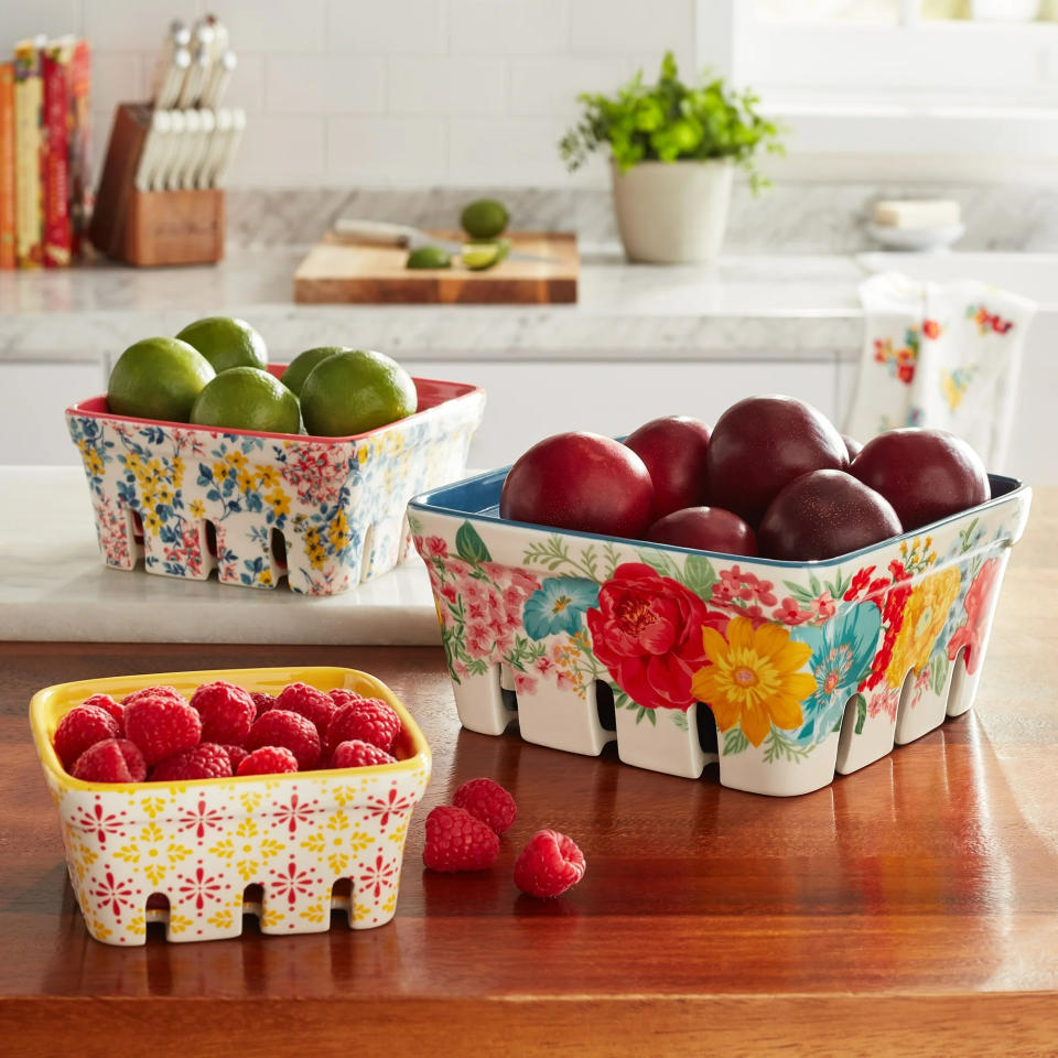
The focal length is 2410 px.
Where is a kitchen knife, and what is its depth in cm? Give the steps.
Pixel: (411, 237)
Opposite edges: (334, 226), (554, 261)
Size in pixels = √((554 - 334)² + (261 - 226)²) = 223 px
Physical size ≈ 20.3 cm
Depth = focal length × physical size / size in pixels = 2410 × 20.3 / 223 = 219.4 cm
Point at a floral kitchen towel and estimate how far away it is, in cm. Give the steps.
Pixel: (940, 359)
Opposite edges: (865, 342), (1017, 379)
Size in pixels = √((1017 - 865)² + (379 - 342)²) = 156 px
Physical size ≈ 12.7 cm
Depth = focal length × physical size / size in pixels = 2410 × 12.7 / 156 = 196.2 cm
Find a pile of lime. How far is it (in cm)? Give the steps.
Pixel: (250, 389)
Opposite edges: (111, 371), (416, 396)
Size in pixels = √((416 - 111)² + (396 - 371)²) = 306 px
Physical size ≈ 16.8 cm
Depth = focal length × physical size / size in pixels = 2410 × 16.8 / 306 = 132.3 cm
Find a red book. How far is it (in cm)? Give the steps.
Pixel: (56, 152)
Opposite edges: (56, 267), (61, 38)
Size in pixels = √((61 - 56)² + (267 - 38)²) = 229 px
Physical size ≈ 20.6 cm
Depth = focal length × physical size / size in pixels = 2410 × 20.6 / 229 = 216.8 cm
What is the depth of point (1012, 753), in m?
1.199
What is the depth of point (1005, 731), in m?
1.217
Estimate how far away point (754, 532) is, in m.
1.174
